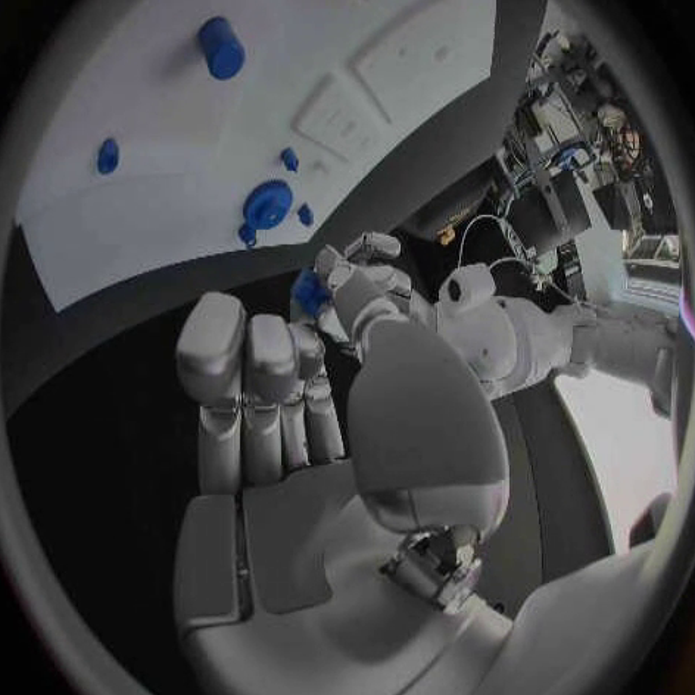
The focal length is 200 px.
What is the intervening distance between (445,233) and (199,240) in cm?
207.7

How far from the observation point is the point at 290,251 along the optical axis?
37.4cm

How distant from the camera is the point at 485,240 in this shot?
2205mm

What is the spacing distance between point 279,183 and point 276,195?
0.011 m

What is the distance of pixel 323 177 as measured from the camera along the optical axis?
0.220 m

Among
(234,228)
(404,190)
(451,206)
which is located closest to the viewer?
(234,228)

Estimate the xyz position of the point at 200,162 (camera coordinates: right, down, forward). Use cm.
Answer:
(-11.4, -11.6, 10.3)

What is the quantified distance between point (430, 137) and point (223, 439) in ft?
1.324

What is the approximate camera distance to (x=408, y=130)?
0.660ft

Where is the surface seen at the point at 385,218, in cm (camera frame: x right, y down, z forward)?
(10.8, -29.3, 51.4)

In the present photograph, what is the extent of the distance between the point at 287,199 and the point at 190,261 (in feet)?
0.463

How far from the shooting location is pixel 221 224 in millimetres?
181

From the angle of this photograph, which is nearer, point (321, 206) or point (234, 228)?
point (234, 228)

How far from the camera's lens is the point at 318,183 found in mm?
226

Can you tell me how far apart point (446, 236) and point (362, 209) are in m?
1.754

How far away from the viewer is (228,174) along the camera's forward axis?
0.133 m

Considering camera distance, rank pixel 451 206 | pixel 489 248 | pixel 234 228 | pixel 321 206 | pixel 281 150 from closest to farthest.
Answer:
pixel 281 150 → pixel 234 228 → pixel 321 206 → pixel 451 206 → pixel 489 248

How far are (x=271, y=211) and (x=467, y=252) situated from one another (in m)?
2.967

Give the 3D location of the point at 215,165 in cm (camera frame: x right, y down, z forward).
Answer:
(-10.8, -12.1, 11.6)

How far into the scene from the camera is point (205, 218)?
157 mm

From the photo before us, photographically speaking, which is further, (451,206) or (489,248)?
(489,248)

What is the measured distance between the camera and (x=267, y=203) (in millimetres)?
184

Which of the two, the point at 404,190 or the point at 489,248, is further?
the point at 489,248
